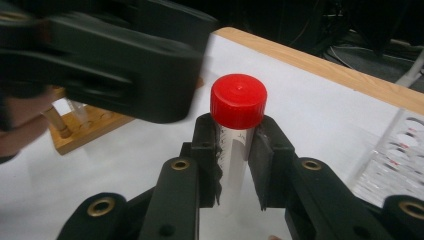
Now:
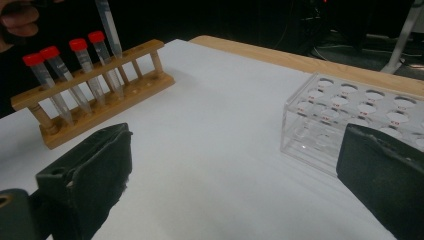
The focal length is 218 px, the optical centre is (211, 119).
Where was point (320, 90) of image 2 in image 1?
[410, 134]
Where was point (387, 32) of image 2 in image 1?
[408, 38]
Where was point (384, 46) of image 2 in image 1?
[404, 53]
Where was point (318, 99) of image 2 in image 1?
[414, 149]
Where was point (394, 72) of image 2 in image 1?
[413, 83]
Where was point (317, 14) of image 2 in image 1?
[339, 11]
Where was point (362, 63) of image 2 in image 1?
[379, 69]
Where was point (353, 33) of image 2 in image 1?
[375, 36]
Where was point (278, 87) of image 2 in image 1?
[327, 107]
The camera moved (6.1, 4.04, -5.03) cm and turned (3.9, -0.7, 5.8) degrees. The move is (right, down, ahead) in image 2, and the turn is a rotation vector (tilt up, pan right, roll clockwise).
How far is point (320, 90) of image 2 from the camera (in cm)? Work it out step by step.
Match in image 1: (410, 134)
Lens distortion: small
Corrected for the turn = (410, 134) rotated by (-3.9, 0.7, -5.8) degrees = (417, 129)
Parallax in x = 417 - 320 = 97 px
Pixels from centre = 417 - 211 = 206 px
Depth = (focal length * move right - pixels from centre * move ahead) / parallax = (218 * 6.1 - 206 * (-5.03)) / 97 = (1329.8 - (-1036.18)) / 97 = 2365.98 / 97 = 24.4 cm
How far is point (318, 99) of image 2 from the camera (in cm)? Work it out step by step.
Match in image 1: (414, 149)
Lens distortion: small
Corrected for the turn = (414, 149) rotated by (-3.9, 0.7, -5.8) degrees = (424, 143)
Parallax in x = 424 - 318 = 106 px
Pixels from centre = 424 - 211 = 213 px
Depth = (focal length * move right - pixels from centre * move ahead) / parallax = (218 * 6.1 - 213 * (-5.03)) / 106 = (1329.8 - (-1071.39)) / 106 = 2401.19 / 106 = 22.7 cm
